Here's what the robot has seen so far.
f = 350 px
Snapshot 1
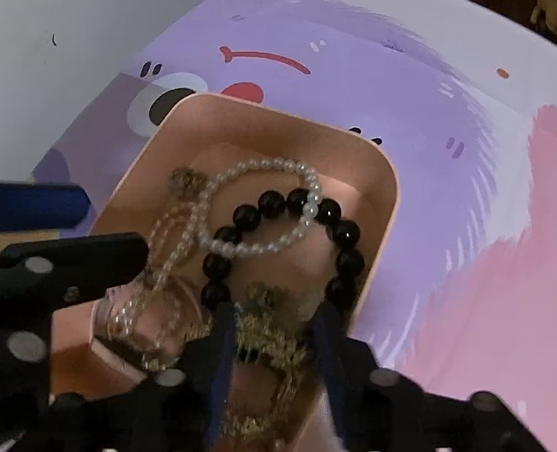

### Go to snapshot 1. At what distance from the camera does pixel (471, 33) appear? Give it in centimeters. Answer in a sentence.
It's about 25.2 centimeters away.

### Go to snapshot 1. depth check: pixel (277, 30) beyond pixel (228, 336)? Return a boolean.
True

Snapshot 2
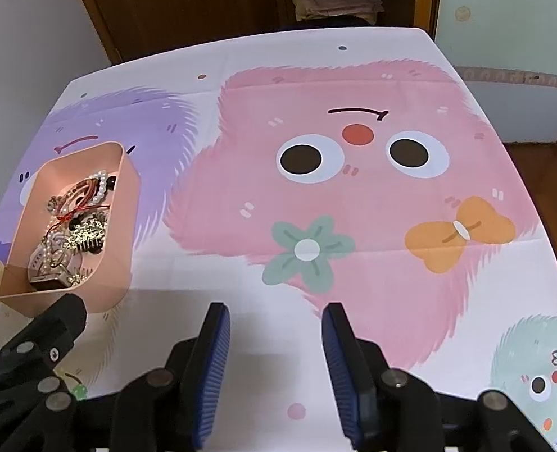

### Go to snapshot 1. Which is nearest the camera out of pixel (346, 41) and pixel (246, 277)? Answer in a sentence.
It looks like pixel (246, 277) is nearer.

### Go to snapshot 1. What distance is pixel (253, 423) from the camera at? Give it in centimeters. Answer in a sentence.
Its depth is about 14.5 centimeters.

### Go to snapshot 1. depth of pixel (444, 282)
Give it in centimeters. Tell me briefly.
Roughly 17.0 centimeters.

